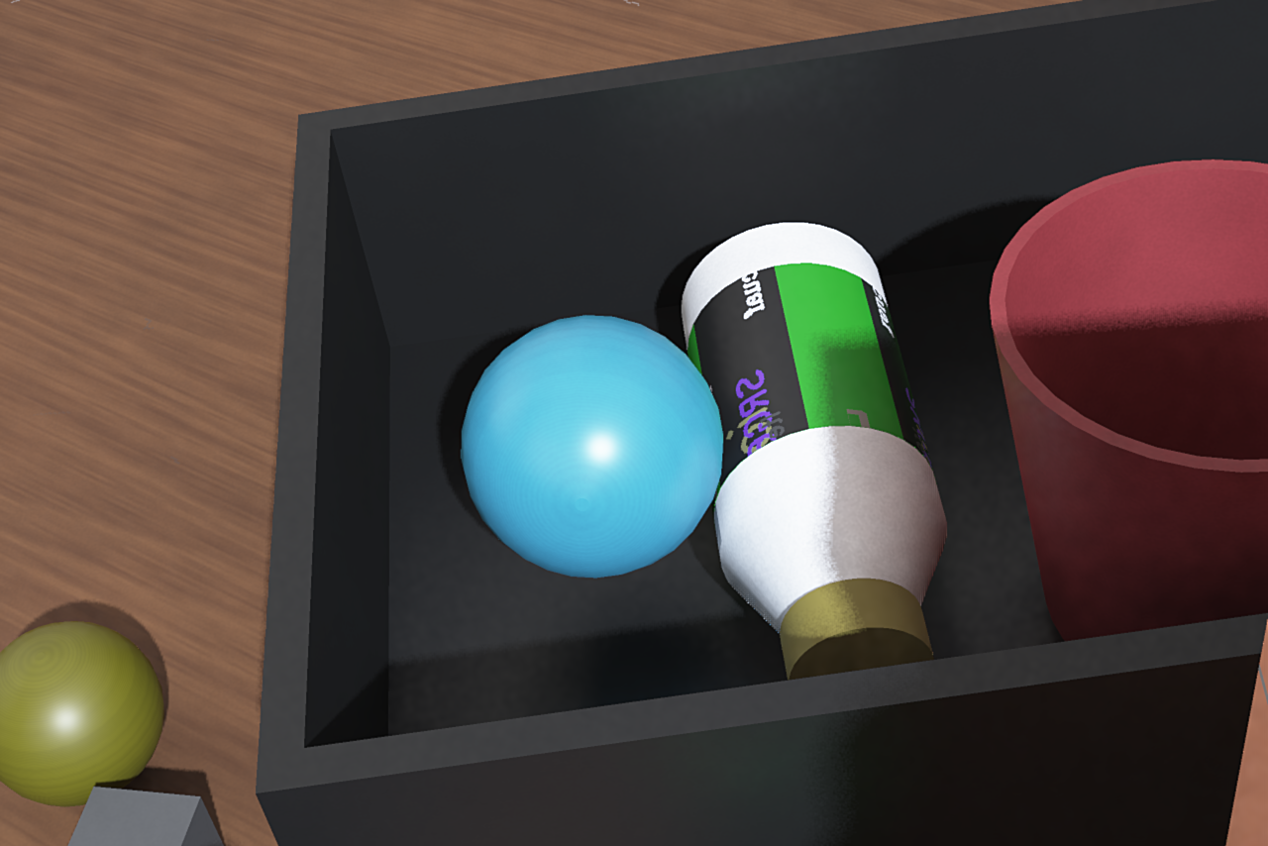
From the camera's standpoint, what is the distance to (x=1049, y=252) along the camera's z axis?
1.309 feet

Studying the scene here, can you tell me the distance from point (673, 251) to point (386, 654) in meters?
0.134

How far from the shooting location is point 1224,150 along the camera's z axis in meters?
0.497

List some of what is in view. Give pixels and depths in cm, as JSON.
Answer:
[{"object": "bottle", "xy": [816, 448], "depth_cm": 40.7}]

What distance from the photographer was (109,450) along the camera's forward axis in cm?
50.8

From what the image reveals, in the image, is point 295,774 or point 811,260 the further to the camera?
point 811,260

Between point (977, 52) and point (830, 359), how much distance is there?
3.79 inches

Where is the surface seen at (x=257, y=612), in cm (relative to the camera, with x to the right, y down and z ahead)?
(-9.0, 4.5, 46.2)

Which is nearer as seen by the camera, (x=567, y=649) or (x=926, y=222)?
(x=567, y=649)

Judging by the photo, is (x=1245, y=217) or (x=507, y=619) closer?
(x=1245, y=217)

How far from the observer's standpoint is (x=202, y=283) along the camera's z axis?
55.2cm

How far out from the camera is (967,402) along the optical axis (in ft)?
1.576

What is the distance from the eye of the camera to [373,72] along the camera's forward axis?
618 millimetres

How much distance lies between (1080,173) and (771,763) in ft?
0.726

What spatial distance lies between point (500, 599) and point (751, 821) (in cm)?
11.8

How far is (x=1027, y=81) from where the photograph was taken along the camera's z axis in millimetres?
477

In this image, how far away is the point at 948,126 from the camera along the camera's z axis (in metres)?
0.484

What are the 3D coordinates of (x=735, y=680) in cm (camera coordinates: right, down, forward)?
(2.2, 5.7, 42.8)
